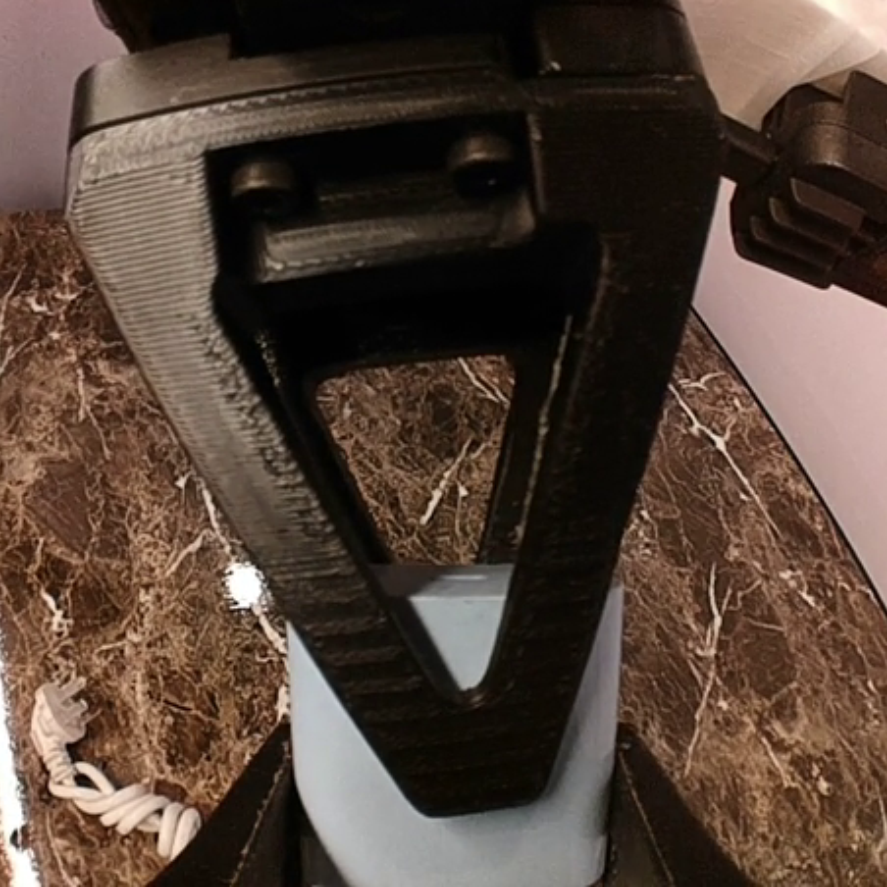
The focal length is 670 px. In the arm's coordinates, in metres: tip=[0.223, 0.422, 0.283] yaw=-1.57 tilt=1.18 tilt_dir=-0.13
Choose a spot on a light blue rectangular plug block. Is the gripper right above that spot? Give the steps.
Light blue rectangular plug block: pixel (560, 789)
Going straight down, the gripper lands at: (454, 758)
Error right in the image ≈ 0.005 m
Error up in the image ≈ -0.008 m
Image right, in the arm's axes = (cos(yaw), sin(yaw)) = (cos(-1.57), sin(-1.57)) = (0.001, -1.000)
Image up, in the arm's axes = (-sin(yaw), cos(yaw)) = (1.000, 0.001)
Move = error right * image right + error up * image up = 0.005 * (0.001, -1.000) + (-0.008) * (1.000, 0.001) = (-0.008, -0.005) m
New position = tip + move = (0.223, 0.422) + (-0.008, -0.005) = (0.215, 0.417) m
Distance to move = sqrt((-0.008)^2 + (-0.005)^2) = 0.009 m
Lined up (within 0.02 m)? 0.009 < 0.02, so yes
